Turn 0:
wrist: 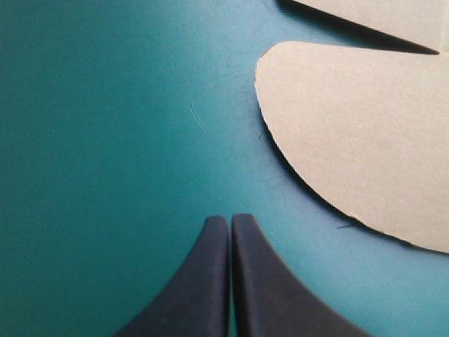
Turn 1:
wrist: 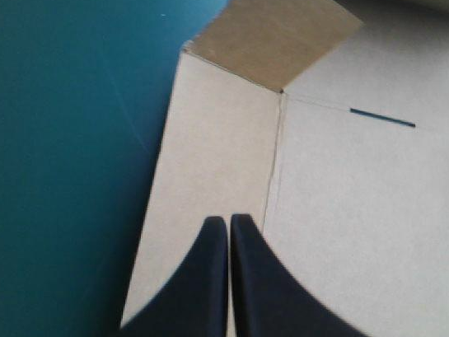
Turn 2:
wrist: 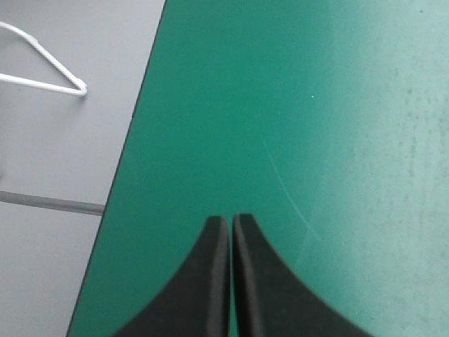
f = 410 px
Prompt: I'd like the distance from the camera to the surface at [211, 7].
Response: around 41.3 cm

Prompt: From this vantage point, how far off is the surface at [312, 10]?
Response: around 38.4 cm

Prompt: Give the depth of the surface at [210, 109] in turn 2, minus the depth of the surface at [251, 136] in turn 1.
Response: 6.9 cm

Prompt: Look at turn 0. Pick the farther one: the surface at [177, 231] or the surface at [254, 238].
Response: the surface at [177, 231]

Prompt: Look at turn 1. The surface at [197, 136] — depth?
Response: around 29.0 cm

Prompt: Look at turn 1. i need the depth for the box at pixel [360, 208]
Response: around 33.0 cm

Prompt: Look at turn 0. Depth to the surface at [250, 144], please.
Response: around 21.4 cm

